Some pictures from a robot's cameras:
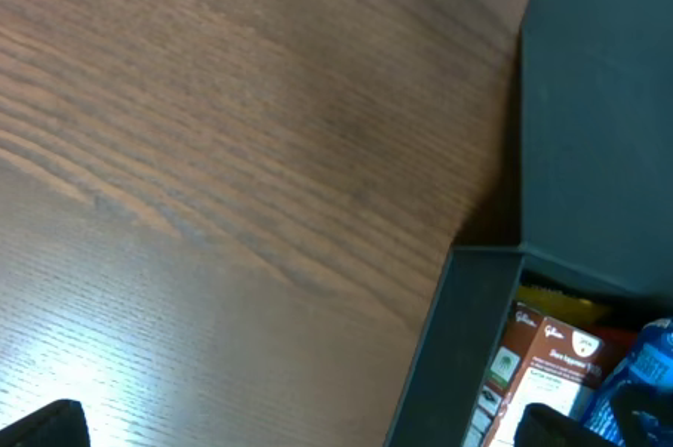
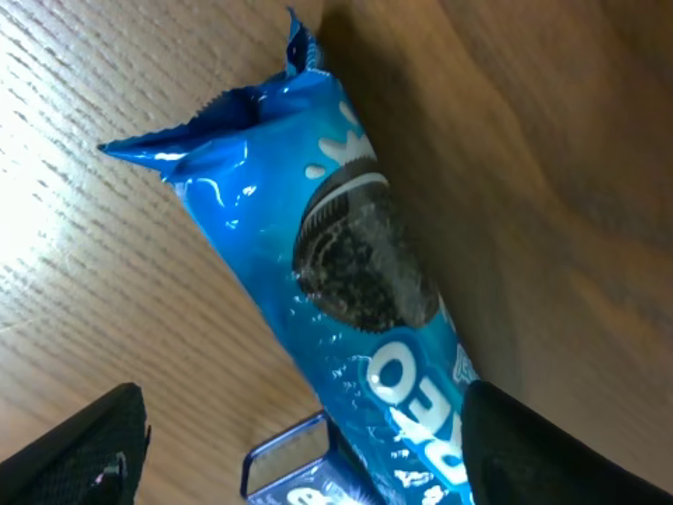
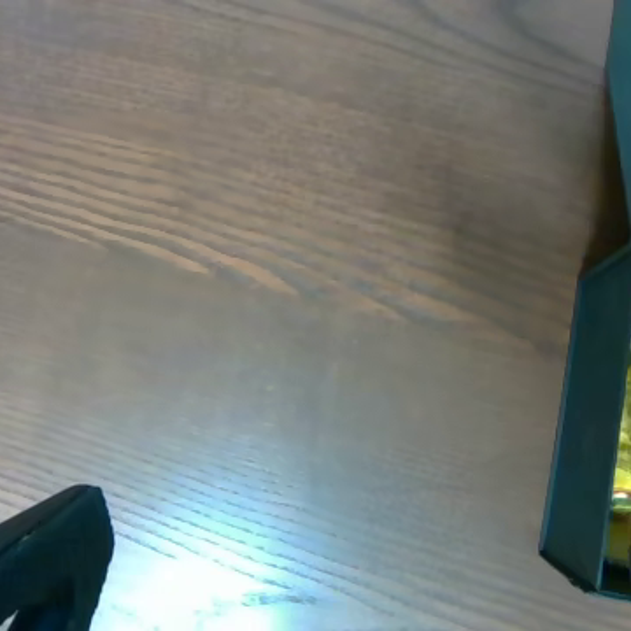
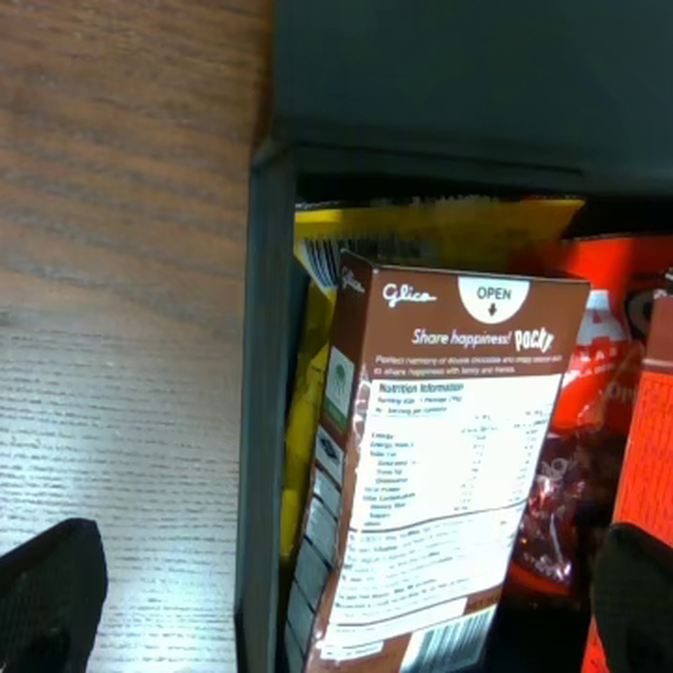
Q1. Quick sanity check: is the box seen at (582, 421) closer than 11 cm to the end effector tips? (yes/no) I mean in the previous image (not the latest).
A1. no

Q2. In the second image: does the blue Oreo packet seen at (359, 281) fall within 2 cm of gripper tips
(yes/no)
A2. no

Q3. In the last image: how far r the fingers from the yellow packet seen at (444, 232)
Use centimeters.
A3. about 13.3 cm

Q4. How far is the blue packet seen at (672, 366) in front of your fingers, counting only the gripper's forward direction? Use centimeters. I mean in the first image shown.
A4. about 11.8 cm

